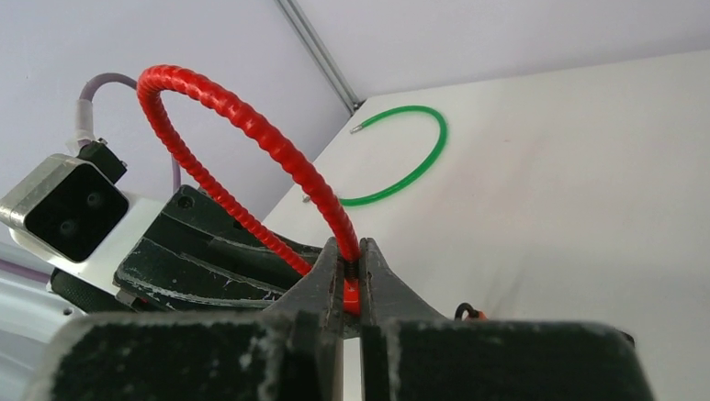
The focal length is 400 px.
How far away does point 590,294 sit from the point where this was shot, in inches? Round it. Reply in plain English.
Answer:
The camera is 15 inches from point 590,294.
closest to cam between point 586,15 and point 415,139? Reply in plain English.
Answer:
Point 586,15 is closer to the camera.
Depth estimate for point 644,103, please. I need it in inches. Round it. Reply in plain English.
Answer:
About 20 inches from the camera.
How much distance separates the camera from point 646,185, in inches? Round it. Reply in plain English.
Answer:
It's about 17 inches away.
